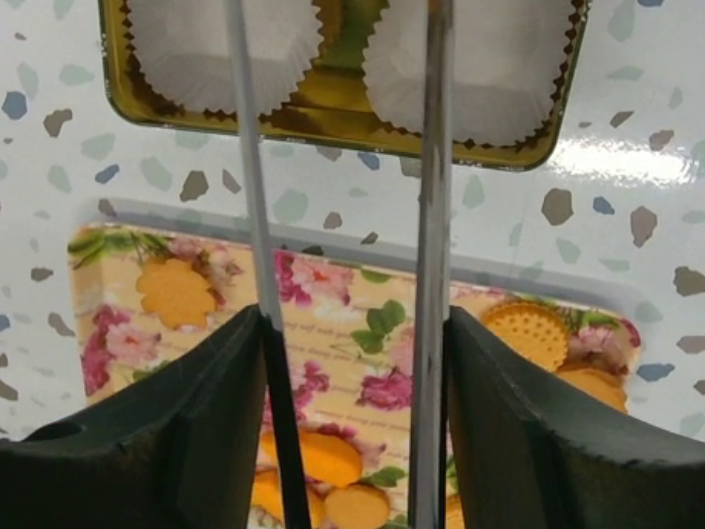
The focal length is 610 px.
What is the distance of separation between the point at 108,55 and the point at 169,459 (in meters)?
0.193

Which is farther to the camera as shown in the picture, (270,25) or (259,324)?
(270,25)

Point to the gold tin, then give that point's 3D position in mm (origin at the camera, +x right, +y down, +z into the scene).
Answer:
[318, 128], at (-13, -53, 232)

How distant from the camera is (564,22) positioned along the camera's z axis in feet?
0.692

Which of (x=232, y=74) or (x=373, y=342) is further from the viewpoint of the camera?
(x=373, y=342)

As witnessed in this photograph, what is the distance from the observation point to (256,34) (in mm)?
238

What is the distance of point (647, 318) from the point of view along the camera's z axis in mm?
303

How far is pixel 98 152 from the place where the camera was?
11.81 inches

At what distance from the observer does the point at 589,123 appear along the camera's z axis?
25.9 cm

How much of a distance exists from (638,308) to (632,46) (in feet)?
0.427

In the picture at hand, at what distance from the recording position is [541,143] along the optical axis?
0.220 meters

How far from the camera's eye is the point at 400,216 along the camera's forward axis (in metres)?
0.294

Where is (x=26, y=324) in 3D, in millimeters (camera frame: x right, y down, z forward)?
(-197, 36, 366)

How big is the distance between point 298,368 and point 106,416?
26.7 cm

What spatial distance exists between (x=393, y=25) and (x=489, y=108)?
0.050m

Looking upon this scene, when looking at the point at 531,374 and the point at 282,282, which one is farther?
the point at 282,282

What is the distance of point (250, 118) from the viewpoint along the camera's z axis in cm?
23.9

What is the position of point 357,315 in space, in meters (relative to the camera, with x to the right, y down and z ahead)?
(0.003, 0.027, 0.322)
